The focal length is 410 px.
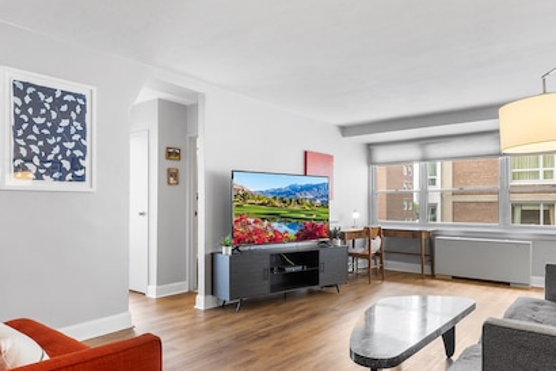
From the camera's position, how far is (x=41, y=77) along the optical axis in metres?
3.25

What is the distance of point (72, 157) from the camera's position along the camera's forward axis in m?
3.39

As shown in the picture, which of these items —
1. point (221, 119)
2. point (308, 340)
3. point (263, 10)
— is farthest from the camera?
point (221, 119)

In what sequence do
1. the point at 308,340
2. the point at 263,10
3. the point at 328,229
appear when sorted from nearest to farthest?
the point at 263,10, the point at 308,340, the point at 328,229

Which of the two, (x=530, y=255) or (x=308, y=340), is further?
(x=530, y=255)

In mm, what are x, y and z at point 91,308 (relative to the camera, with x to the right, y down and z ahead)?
(-1565, 1039, 3433)

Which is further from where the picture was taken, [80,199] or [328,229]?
[328,229]

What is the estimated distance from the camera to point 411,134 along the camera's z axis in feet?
21.1

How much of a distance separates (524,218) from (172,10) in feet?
18.1

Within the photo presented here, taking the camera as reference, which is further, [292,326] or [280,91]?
[280,91]

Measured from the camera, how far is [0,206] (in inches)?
118

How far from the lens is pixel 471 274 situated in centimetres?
584

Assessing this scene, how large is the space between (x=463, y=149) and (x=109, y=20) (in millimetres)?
5311

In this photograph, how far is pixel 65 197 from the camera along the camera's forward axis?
11.0 ft

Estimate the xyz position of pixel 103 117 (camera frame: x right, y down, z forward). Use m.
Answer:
(-1.49, -0.58, 3.63)

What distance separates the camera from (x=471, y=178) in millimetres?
6416

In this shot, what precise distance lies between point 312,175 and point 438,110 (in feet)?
6.25

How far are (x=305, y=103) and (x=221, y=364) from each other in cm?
343

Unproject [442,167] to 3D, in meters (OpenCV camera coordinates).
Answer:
(2.73, -0.29, 6.71)

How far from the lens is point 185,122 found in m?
5.48

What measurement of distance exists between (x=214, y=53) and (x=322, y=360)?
264 centimetres

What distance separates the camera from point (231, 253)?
433 cm

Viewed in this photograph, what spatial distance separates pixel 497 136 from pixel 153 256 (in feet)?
16.9
